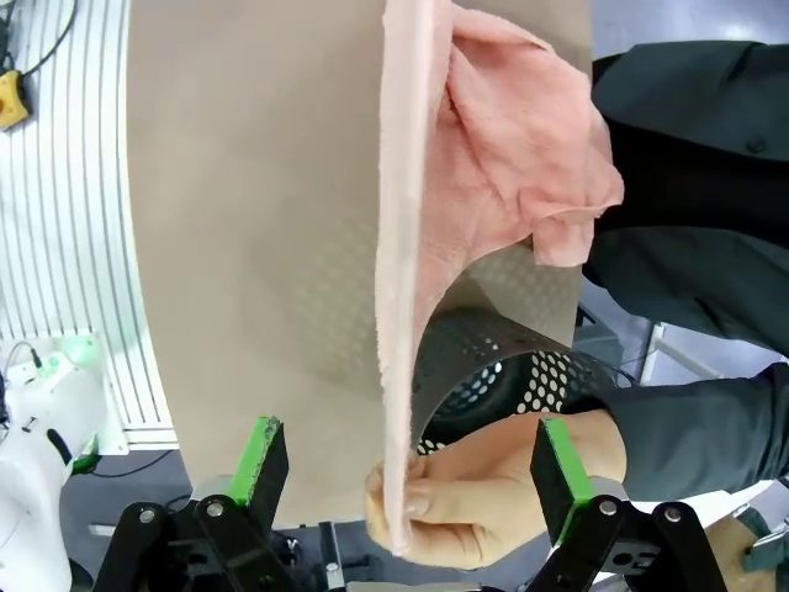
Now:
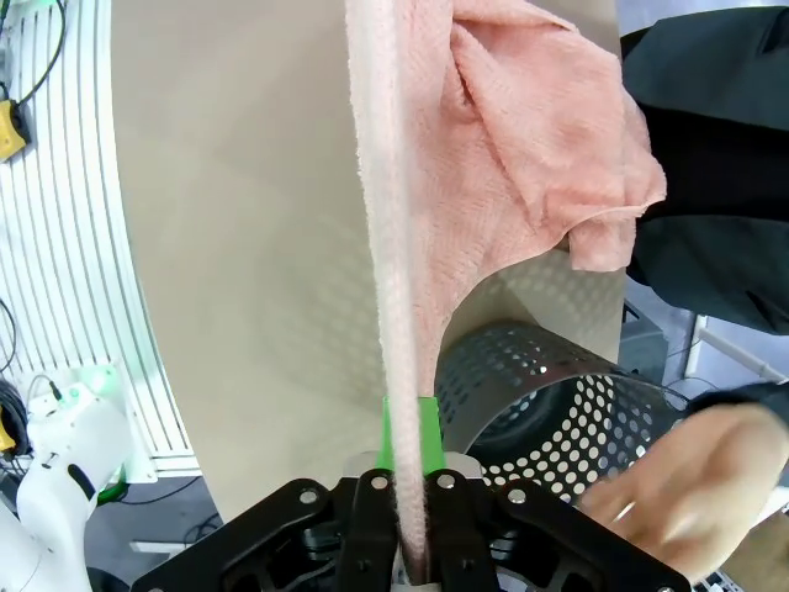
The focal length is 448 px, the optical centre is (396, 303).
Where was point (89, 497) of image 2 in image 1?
[66, 462]
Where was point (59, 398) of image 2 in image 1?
[39, 366]
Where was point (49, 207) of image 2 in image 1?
[45, 178]
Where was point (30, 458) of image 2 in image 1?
[4, 427]
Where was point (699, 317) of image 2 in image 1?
[656, 327]
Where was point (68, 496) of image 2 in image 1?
[46, 459]
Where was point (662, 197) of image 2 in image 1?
[619, 202]
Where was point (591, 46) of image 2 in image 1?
[563, 64]
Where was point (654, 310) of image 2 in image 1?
[611, 317]
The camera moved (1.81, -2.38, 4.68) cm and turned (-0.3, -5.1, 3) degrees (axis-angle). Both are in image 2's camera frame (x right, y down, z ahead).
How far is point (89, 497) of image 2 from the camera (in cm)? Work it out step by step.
Match in image 1: (66, 462)
Lens distortion: too large to triangulate
Depth ≈ 47.8 cm
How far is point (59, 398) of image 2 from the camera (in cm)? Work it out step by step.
Match in image 1: (39, 366)
Lens distortion: too large to triangulate
Depth ≈ 56.5 cm
